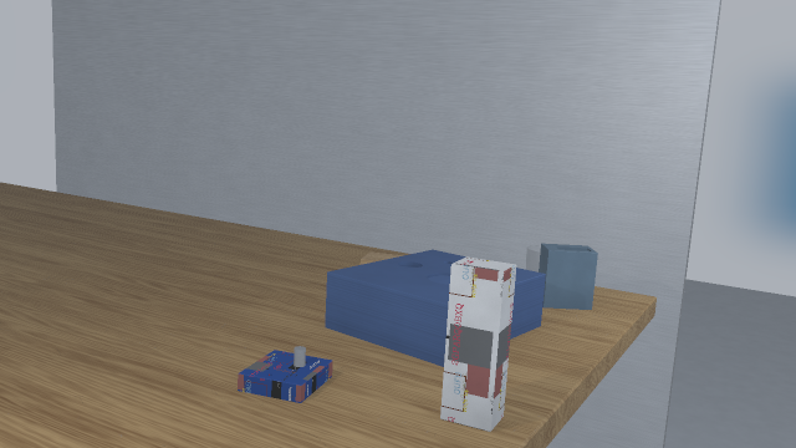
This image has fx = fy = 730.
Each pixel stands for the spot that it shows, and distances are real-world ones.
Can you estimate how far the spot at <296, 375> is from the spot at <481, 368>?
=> ~16 centimeters
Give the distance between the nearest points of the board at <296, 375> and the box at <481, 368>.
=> ~11 centimeters
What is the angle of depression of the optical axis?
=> ~10°
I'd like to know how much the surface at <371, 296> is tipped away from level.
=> ~90°
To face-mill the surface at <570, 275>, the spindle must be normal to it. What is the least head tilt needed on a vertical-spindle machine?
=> ~90°
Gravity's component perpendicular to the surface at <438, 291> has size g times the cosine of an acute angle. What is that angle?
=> ~0°
